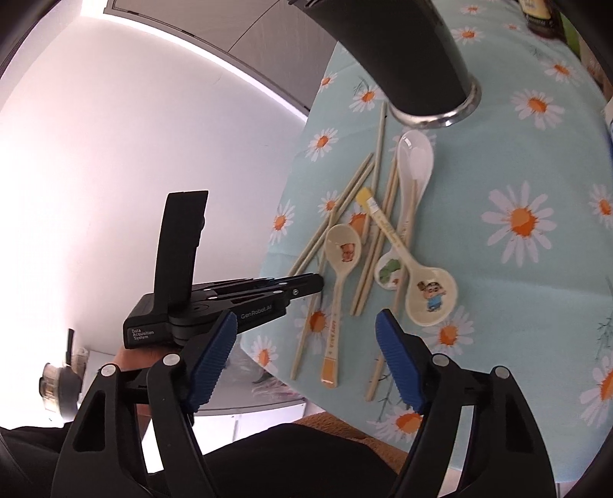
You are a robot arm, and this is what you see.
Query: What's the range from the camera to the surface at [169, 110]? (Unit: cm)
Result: 102.8 cm from the camera.
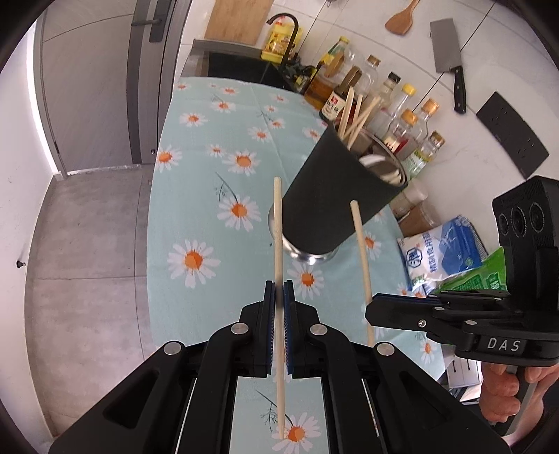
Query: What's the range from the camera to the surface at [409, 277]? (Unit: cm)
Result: 35.8 cm from the camera.
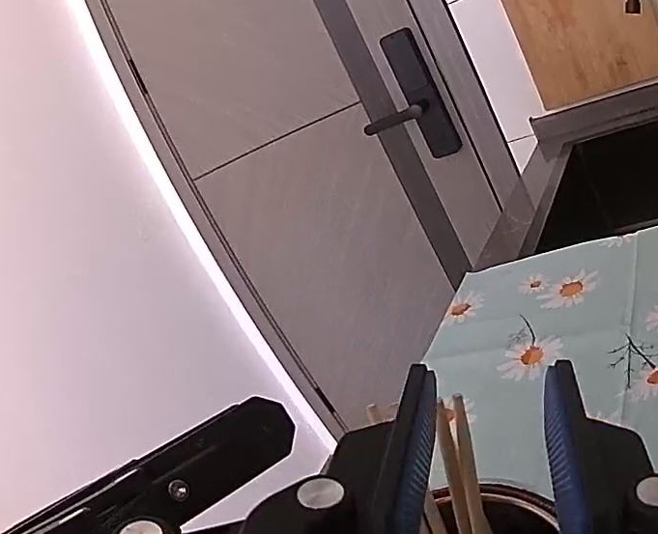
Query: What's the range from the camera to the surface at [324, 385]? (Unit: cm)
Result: 180.0 cm from the camera.
